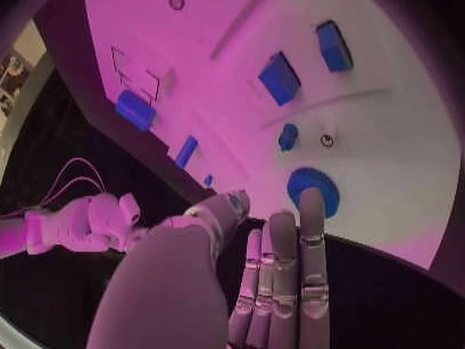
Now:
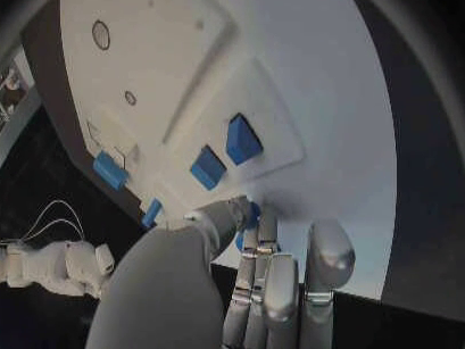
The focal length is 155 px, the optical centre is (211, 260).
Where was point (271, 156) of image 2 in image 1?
[359, 76]
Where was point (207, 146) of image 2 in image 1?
[280, 53]
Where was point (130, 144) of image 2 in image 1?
[165, 67]
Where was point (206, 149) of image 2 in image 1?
[278, 57]
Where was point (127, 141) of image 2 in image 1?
[162, 65]
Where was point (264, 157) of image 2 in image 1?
[351, 76]
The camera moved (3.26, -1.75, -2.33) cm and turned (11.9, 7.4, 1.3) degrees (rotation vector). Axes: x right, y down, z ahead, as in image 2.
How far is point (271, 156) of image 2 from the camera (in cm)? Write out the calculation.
Match in image 1: (359, 76)
Lens distortion: too large to triangulate
Depth ≈ 8.1 cm
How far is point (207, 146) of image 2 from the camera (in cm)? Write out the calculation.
Match in image 1: (280, 53)
Lens distortion: too large to triangulate
Depth ≈ 10.1 cm
